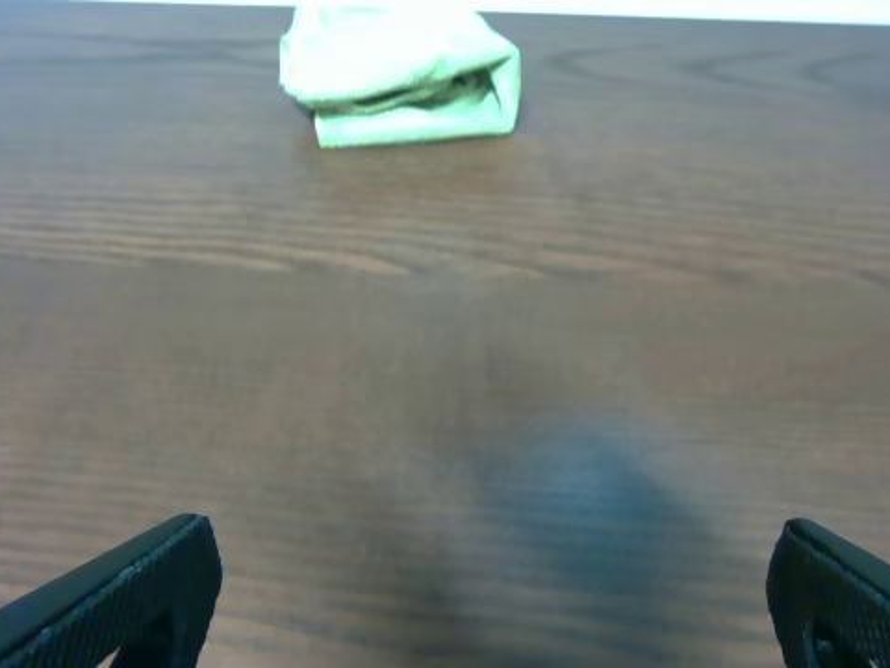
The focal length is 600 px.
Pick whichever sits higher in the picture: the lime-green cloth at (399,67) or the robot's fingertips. The lime-green cloth at (399,67).
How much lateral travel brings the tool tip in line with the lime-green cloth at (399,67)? 5.3 cm left.
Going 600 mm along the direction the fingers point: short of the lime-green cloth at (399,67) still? No.
